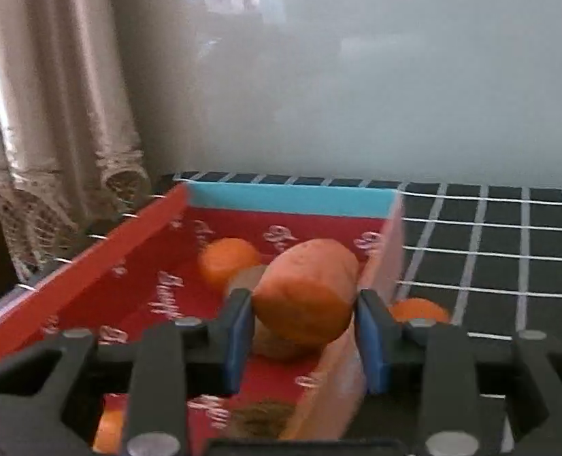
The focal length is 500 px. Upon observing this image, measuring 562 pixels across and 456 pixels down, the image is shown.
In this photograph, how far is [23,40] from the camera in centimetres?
52.6

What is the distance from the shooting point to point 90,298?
29.9 cm

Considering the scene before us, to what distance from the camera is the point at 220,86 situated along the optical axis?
584mm

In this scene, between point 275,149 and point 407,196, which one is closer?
point 407,196

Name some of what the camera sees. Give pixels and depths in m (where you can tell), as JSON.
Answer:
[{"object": "orange carrot chunk", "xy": [305, 298], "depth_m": 0.126}, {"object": "tray", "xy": [152, 264], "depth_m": 0.355}, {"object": "mostly hidden kiwi", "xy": [248, 279]}]

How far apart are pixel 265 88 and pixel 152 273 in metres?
0.288

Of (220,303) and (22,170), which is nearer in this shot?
(220,303)

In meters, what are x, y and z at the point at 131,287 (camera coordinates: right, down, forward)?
(-0.101, 0.042, 0.333)

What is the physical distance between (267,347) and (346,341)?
7.1cm

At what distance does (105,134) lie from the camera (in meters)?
0.609

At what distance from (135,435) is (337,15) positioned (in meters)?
0.494

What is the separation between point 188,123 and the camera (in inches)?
24.70

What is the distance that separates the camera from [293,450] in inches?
2.34

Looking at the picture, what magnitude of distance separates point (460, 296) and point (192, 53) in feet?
1.426

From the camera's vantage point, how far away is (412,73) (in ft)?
1.553

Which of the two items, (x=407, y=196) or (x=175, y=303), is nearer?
(x=175, y=303)

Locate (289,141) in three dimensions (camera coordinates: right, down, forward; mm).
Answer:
(9, -99, 570)

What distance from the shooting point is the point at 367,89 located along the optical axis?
50.3cm
